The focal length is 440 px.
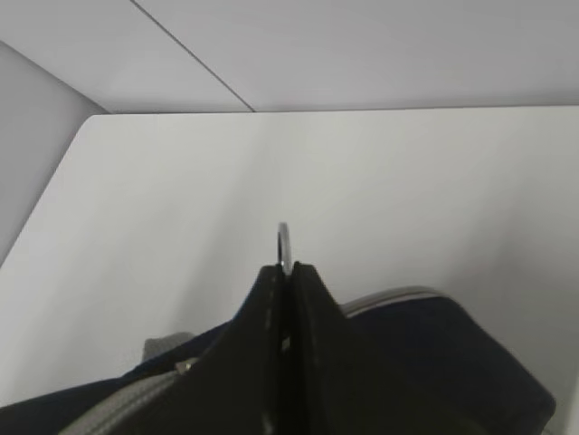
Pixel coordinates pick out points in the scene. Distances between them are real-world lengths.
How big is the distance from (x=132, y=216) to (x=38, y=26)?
0.24 m

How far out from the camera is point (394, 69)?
1.000ft

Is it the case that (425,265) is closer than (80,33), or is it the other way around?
(425,265)

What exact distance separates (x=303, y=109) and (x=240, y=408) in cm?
37.5

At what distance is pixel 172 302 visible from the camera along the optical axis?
40.6 centimetres

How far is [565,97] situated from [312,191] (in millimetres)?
178

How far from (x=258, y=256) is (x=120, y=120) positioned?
15.78 inches

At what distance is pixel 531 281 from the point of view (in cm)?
22.8

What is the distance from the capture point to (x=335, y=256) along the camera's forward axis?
1.022ft

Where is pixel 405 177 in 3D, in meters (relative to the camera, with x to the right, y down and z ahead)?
(0.078, -0.016, 0.303)

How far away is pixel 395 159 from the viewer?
0.31 m

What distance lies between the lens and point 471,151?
279 mm

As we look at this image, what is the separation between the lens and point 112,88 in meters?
0.62

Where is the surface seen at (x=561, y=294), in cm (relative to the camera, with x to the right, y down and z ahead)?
(13.1, 4.5, 21.8)

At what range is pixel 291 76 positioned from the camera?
1.218 ft

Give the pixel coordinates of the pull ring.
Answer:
(285,246)

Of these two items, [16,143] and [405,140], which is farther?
[16,143]
